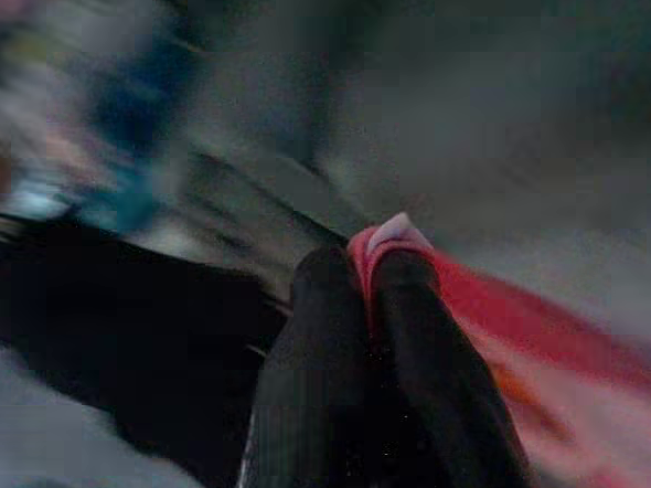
Question: How big is the depth gap between the point at (638, 265) and the point at (343, 308), in m? Answer in JSON.
Answer: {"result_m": 0.66}

Question: Quick one: depth of the point at (374, 53), in m? Answer in JSON.
Answer: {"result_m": 0.78}

Question: nearer the camera? the point at (472, 372) or the point at (63, 125)
Answer in JSON.
Answer: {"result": "point at (472, 372)"}

Question: Looking at this photo, what's the depth of the point at (174, 177), in m? Answer in JSON.
Answer: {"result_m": 0.86}

Question: Does the point at (108, 62) sit beyond the 0.5 meters mark from the camera? Answer in JSON.
Answer: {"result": true}

